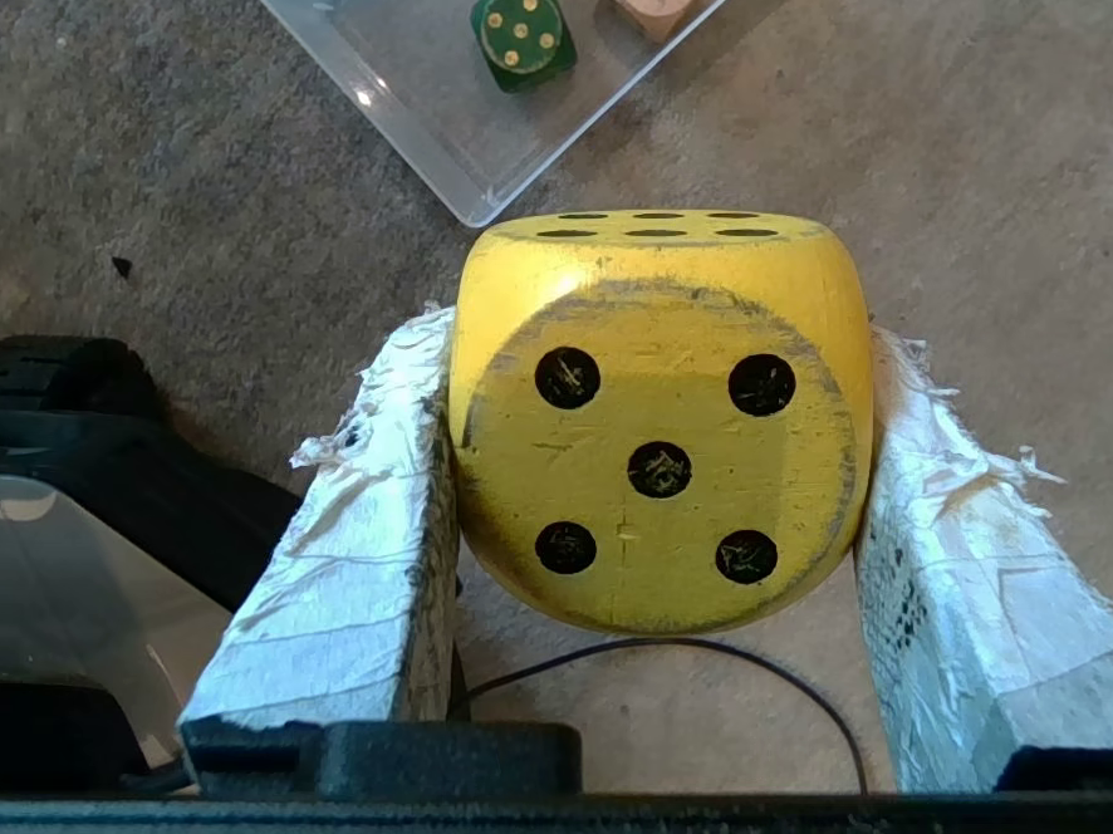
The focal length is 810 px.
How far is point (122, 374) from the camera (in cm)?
53.0
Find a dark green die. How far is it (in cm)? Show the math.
Position in the image: (516, 19)
Opposite edges: (481, 50), (562, 18)
Size in pixels = √((562 − 481)² + (50 − 18)²) = 87 px
Physical size ≈ 4.8 cm
Distance from the camera = focal length × physical size / size in pixels = 810 × 4.8 / 87 = 44.7 cm
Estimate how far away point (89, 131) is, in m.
0.524
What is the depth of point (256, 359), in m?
0.564
